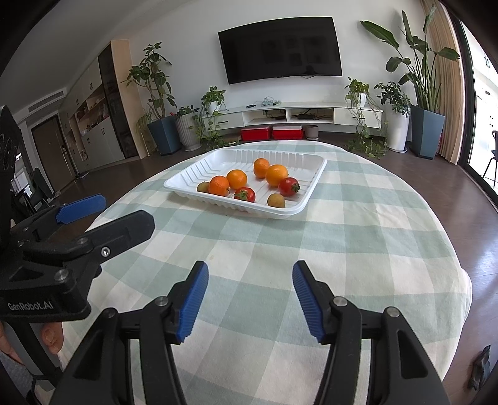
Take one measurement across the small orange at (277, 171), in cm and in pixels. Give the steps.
Physical size ~ 3.9 cm
Edge pixels: (267, 182), (284, 166)
Size in pixels = sqrt((284 - 267)**2 + (182 - 166)**2) = 23 px
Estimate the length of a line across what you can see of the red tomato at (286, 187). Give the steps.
Physical size ~ 3.2 cm
Edge pixels: (279, 191), (298, 183)
Size in pixels = sqrt((298 - 279)**2 + (191 - 183)**2) = 21 px
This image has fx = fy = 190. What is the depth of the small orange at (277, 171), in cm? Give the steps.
Distance = focal length * physical size / size in pixels = 190 * 3.9 / 23 = 32.2 cm
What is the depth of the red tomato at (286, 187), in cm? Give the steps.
Distance = focal length * physical size / size in pixels = 190 * 3.2 / 21 = 29.0 cm
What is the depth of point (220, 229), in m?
0.260
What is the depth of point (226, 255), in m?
0.224
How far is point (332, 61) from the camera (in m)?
1.395
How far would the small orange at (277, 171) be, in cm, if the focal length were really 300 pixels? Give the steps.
Distance = focal length * physical size / size in pixels = 300 * 3.9 / 23 = 50.9 cm
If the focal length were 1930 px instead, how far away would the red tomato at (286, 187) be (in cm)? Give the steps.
Distance = focal length * physical size / size in pixels = 1930 * 3.2 / 21 = 294.1 cm
